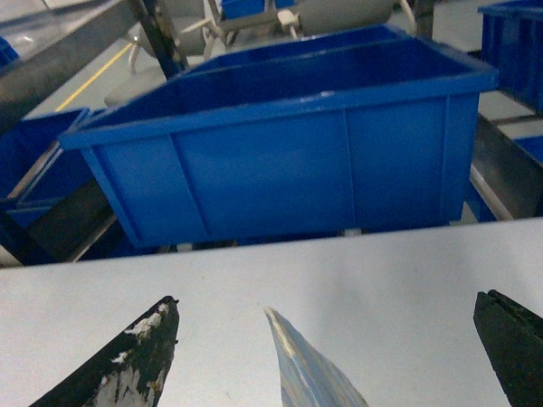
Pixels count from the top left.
Input: Robot, how far are your fingertips from the flower gift bag seen at (x=312, y=384)? Answer in a sentence.
Output: The Euclidean distance from the gripper fingertips to the flower gift bag seen at (x=312, y=384) is 1.6 inches.
